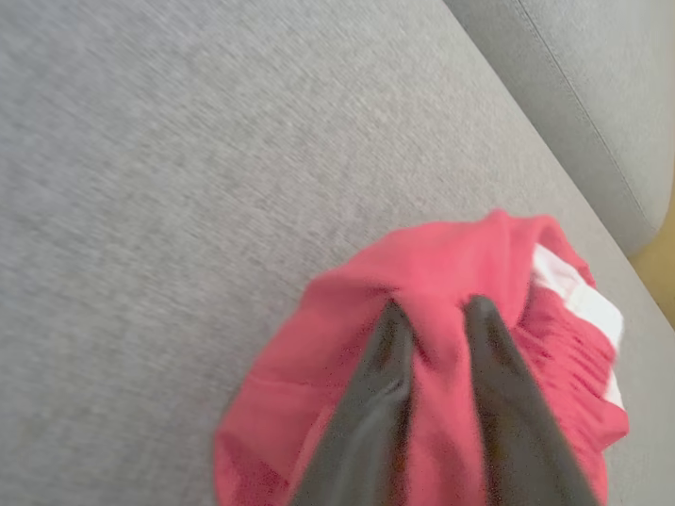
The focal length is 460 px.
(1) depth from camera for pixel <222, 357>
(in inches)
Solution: Somewhere near 5.5 inches.
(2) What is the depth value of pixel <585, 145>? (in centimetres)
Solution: That's 49.2 centimetres.
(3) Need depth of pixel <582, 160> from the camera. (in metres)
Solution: Looks like 0.503 metres.
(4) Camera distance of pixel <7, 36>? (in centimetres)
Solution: Roughly 12.5 centimetres.
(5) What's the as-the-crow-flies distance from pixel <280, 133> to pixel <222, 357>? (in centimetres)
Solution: Just about 7.6 centimetres.
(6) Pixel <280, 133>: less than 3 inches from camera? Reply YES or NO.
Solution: NO.
